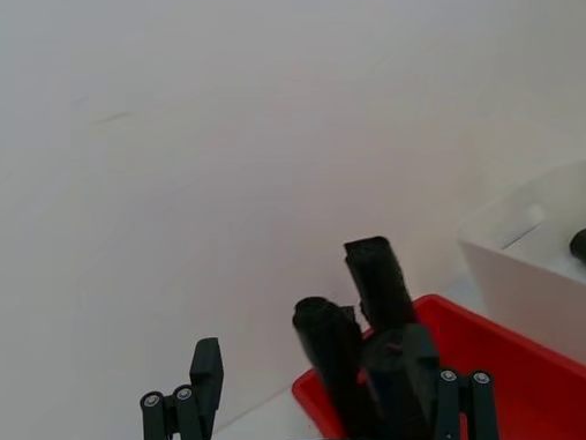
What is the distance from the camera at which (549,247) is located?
53.2cm

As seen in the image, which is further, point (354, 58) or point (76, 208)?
point (354, 58)

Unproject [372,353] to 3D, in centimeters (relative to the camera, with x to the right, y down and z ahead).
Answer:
(4.8, 8.1, 28.1)

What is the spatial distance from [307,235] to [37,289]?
270mm

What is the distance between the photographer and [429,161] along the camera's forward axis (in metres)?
0.551

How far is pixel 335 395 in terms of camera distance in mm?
379

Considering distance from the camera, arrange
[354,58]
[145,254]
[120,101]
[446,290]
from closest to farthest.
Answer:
[120,101] → [145,254] → [354,58] → [446,290]

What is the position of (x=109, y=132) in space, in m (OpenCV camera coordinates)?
(-0.170, -0.081, 0.415)

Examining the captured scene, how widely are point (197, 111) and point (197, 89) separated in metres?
0.021

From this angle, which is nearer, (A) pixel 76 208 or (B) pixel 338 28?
(A) pixel 76 208

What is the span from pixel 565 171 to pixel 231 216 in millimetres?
389

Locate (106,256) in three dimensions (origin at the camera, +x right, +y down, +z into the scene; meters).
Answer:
(-0.177, 0.035, 0.434)

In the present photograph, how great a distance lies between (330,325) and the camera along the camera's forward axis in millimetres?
353

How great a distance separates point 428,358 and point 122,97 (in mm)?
361

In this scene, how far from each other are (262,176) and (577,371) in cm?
31.8

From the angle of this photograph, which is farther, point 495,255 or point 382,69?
point 382,69

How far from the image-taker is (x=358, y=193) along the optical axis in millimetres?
523

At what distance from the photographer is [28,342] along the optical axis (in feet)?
1.379

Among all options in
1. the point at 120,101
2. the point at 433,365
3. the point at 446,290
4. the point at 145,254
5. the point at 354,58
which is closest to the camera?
the point at 433,365

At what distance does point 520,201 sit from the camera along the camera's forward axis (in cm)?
51.4

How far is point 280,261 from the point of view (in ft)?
1.645

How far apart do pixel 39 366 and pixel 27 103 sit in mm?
241

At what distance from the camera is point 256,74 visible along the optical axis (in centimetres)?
45.4
